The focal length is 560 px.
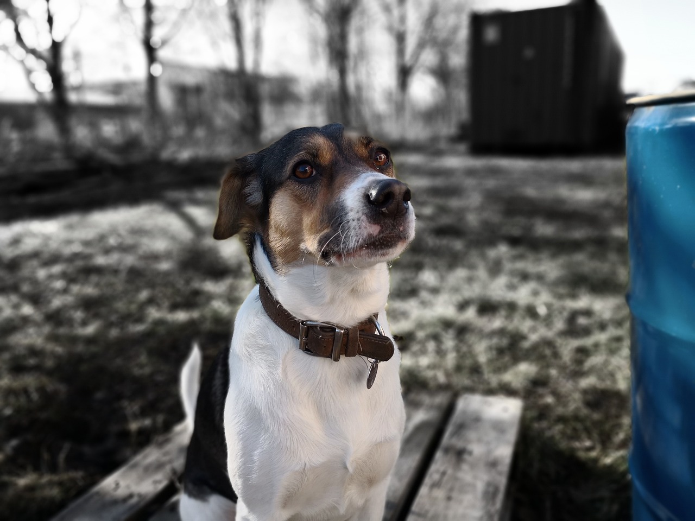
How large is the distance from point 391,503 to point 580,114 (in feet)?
47.5

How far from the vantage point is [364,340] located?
4.79 feet

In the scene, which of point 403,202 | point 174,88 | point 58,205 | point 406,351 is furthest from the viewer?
point 174,88

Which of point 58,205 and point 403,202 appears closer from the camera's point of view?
point 403,202

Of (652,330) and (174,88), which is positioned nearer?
(652,330)

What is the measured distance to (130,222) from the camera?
675cm

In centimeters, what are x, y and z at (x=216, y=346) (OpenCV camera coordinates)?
(-85, 56, 366)

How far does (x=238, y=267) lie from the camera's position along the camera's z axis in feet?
17.1

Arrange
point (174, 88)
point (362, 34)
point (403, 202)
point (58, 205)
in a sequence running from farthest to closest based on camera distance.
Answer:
point (362, 34)
point (174, 88)
point (58, 205)
point (403, 202)

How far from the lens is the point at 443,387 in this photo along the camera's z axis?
123 inches

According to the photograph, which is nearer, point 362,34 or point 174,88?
point 174,88

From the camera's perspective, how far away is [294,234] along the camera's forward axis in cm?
154

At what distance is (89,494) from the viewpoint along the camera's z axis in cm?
208

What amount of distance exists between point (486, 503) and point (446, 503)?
14 cm

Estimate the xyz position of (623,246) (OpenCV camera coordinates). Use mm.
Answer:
(2686, -135, 5484)

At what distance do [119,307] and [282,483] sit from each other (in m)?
3.29

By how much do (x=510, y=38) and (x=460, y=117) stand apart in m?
15.8

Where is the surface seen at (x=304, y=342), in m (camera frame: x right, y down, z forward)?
(-0.11, 0.21, 1.45)

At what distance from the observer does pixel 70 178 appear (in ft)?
28.1

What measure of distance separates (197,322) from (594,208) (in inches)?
217

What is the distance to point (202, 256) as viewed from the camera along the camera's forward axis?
18.1 ft

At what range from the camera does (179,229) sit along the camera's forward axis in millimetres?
6480

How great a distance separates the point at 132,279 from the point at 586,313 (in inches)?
145
